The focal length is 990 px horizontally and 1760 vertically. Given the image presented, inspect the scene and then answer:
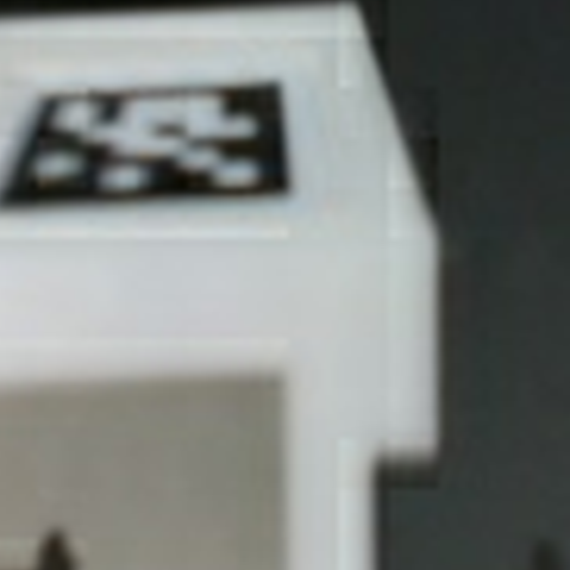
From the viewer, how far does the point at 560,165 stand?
6.23 inches

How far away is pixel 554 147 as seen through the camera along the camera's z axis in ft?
0.517

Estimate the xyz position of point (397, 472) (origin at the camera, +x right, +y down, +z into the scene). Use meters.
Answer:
(0.019, 0.018, 0.169)

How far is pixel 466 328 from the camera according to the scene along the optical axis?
0.537ft

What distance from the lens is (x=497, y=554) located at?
17.3cm

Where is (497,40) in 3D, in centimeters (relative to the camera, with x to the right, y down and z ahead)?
(3.3, -2.1, 15.3)

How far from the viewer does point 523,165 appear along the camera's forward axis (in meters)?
0.158

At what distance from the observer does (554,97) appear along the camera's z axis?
156mm

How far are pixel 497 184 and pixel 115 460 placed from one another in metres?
0.065

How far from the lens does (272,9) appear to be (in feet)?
0.495

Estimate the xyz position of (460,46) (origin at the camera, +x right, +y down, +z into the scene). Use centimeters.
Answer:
(2.7, -2.1, 15.4)

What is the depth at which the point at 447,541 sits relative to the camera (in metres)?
0.172

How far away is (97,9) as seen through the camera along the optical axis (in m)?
0.150
